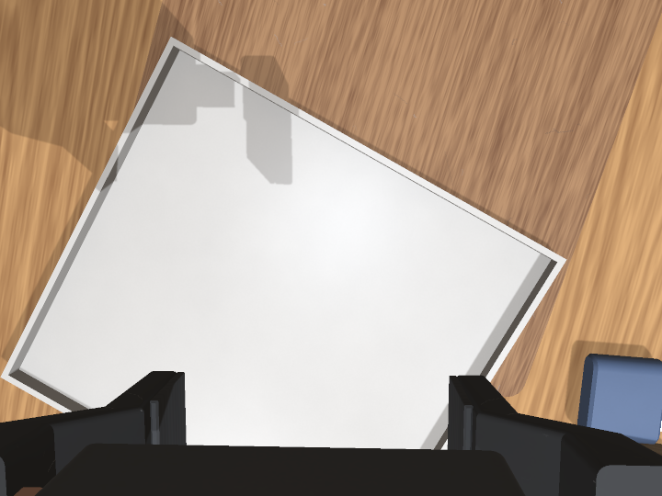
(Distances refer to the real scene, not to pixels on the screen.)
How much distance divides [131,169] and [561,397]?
246 mm

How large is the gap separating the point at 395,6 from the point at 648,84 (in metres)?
0.126

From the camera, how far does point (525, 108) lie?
0.912ft

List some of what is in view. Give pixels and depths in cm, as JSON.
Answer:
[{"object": "plug", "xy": [622, 396], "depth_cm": 27.5}, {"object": "tray", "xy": [274, 276], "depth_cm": 29.1}]

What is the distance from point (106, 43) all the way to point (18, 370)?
17.5cm

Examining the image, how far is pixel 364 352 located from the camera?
292 millimetres

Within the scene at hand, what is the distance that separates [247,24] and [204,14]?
22 millimetres

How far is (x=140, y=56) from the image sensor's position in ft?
0.945

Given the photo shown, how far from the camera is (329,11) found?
27.9 centimetres

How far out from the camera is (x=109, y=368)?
0.302 m

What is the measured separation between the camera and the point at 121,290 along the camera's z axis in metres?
0.297

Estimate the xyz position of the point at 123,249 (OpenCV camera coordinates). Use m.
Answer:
(-0.106, 0.001, 0.295)

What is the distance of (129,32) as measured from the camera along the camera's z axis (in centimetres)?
28.7

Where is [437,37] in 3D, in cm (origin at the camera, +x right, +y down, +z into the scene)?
(5.1, -10.1, 27.7)

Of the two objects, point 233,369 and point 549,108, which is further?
point 233,369

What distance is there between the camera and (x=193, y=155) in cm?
28.7
